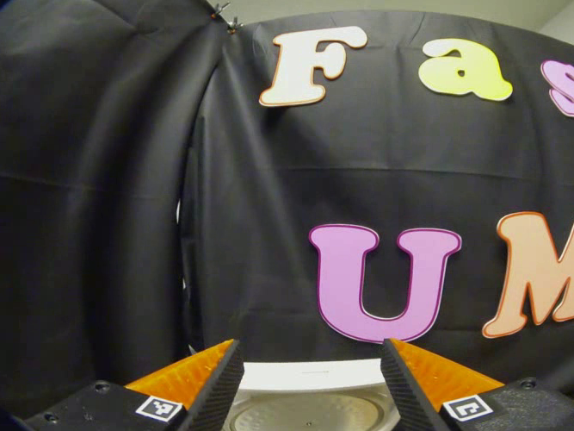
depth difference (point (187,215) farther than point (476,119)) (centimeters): 15.5
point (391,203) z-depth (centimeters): 51.9
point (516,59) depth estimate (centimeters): 40.6
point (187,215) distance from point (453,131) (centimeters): 62.7
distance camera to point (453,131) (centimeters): 47.4
